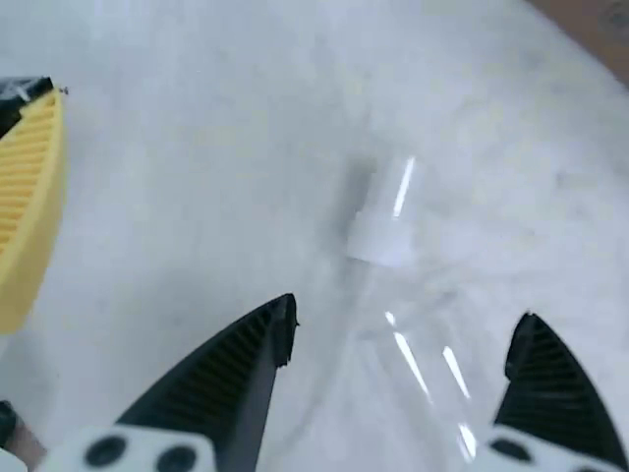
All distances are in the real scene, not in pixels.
Q1. Measure the straight-line distance from the point at (138, 268) to the point at (551, 27).
A1. 187 mm

Q2. Find the real distance, not the image one, between the point at (248, 77) and the point at (372, 347).
A2. 119 mm

Q3. Distance from the point at (298, 285) to the point at (79, 202)?
A3. 98 mm

Q4. How far does the point at (551, 27) lie from the point of view of this shot?
A4. 165 mm

Q5. Let me know the depth of the point at (427, 252).
A5. 173 mm

